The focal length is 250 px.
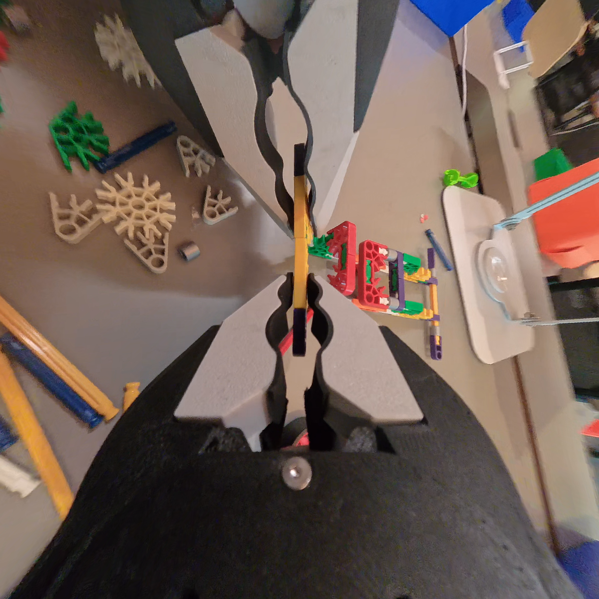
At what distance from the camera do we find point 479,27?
484 millimetres

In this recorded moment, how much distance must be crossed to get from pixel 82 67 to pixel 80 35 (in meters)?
0.021

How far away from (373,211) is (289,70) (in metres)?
0.171

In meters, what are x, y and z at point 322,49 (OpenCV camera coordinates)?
(0.008, -0.090, 0.090)

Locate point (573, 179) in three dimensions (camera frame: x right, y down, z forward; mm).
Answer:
(1326, -580, 1216)

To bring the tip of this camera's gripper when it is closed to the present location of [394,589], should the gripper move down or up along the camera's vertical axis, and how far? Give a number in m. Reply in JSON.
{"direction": "down", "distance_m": 0.057}

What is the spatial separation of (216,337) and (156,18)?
0.369 ft

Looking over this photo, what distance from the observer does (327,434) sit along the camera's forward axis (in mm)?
159

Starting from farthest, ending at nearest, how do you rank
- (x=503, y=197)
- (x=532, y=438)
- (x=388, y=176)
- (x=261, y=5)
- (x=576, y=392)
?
(x=576, y=392) → (x=503, y=197) → (x=532, y=438) → (x=388, y=176) → (x=261, y=5)

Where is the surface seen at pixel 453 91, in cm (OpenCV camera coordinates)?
(23.3, -31.6, 38.1)

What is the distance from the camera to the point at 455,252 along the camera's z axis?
0.301 metres

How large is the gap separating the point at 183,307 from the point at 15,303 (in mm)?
70

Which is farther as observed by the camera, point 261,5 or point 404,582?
point 261,5

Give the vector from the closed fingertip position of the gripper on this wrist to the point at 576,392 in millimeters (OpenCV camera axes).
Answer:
(1101, 384, 846)

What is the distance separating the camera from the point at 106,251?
0.135m

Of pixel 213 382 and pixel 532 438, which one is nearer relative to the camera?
pixel 213 382

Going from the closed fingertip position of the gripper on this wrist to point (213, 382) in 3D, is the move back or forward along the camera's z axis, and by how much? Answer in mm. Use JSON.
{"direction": "back", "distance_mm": 81}

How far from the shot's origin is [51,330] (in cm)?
12.0

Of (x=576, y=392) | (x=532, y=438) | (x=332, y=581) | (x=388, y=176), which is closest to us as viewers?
(x=332, y=581)

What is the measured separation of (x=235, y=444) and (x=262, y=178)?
0.117 meters

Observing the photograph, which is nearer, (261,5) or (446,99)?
(261,5)

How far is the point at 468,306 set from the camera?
294 mm

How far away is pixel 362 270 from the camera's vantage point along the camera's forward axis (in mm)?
176

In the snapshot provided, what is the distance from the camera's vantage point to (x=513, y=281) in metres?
0.363

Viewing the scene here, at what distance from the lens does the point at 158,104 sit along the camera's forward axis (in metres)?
0.161

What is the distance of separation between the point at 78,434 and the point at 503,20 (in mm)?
2959

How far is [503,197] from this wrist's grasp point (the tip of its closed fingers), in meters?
0.446
